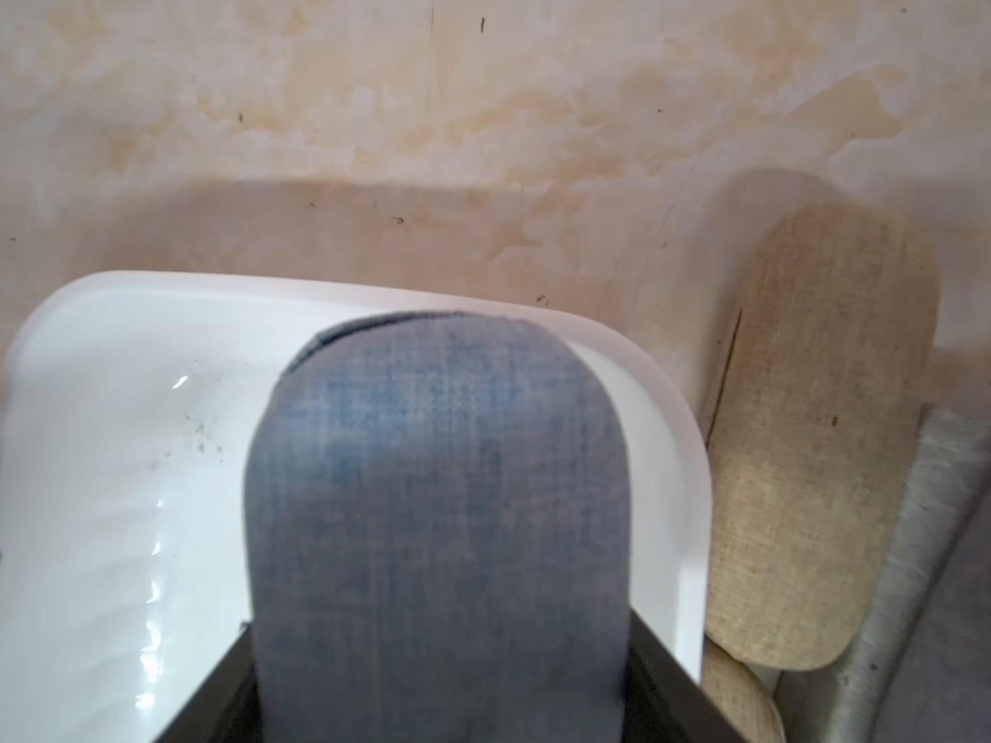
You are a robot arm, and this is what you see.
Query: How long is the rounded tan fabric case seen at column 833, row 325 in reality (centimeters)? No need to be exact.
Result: The length of the rounded tan fabric case seen at column 833, row 325 is about 16 centimeters.
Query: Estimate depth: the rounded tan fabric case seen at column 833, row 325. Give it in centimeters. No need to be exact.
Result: From the viewpoint of this photo, the rounded tan fabric case seen at column 833, row 325 is 16 centimeters away.
